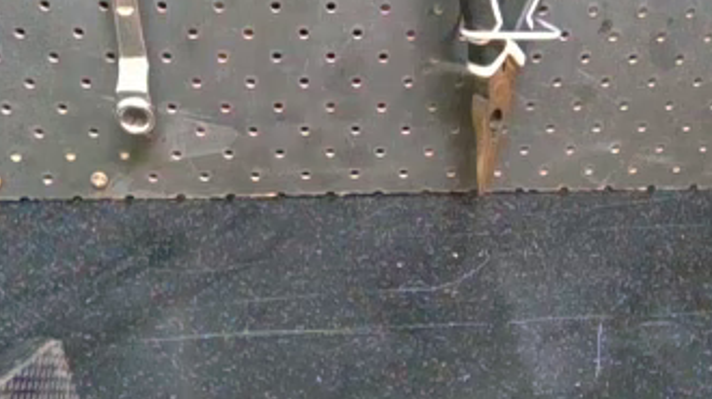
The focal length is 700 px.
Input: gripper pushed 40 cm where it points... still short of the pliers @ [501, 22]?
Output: No.
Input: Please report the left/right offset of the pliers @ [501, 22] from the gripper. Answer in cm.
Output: right 3.3
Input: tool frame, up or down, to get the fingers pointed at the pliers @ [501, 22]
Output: down
